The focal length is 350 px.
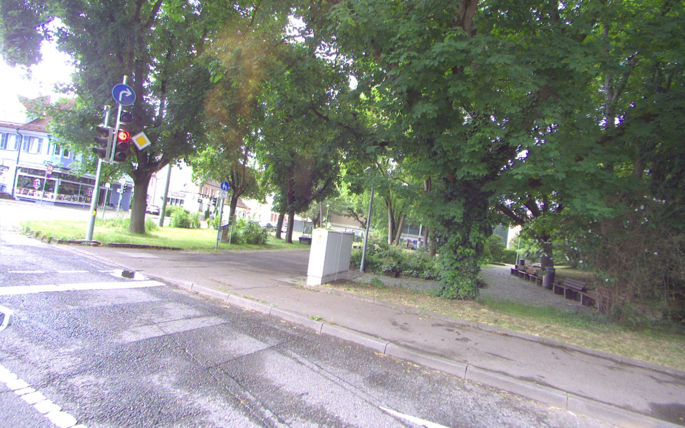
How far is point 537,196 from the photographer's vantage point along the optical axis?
28.4ft

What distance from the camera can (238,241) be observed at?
19.4 meters

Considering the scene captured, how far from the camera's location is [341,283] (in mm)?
9112

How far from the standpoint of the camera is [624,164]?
6.52 m

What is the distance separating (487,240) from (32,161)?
46.4 metres

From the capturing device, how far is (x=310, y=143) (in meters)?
13.7

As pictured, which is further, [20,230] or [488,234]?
[20,230]

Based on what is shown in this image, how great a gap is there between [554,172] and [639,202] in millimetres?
2651

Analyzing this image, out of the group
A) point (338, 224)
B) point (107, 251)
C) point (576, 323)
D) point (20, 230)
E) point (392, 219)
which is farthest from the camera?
point (338, 224)

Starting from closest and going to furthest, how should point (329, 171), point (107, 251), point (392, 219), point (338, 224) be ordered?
point (107, 251) < point (329, 171) < point (392, 219) < point (338, 224)

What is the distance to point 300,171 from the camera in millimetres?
24500

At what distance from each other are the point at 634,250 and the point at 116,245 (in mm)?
13781

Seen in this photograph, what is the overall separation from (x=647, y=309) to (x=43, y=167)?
160 feet

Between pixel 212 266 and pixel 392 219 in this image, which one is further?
pixel 392 219

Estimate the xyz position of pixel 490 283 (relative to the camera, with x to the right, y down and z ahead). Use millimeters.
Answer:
(7001, 2751, 16892)

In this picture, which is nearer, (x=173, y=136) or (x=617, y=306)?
(x=617, y=306)

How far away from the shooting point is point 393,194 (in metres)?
7.74

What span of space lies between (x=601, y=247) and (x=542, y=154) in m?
2.73

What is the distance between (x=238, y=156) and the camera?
498 inches

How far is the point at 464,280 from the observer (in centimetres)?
848

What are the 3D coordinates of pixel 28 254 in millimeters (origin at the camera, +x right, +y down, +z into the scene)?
(-7214, 671, 8046)

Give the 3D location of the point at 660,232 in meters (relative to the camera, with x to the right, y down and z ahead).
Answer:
(6.54, 0.17, 7.28)

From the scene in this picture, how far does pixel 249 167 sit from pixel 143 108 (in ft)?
58.9
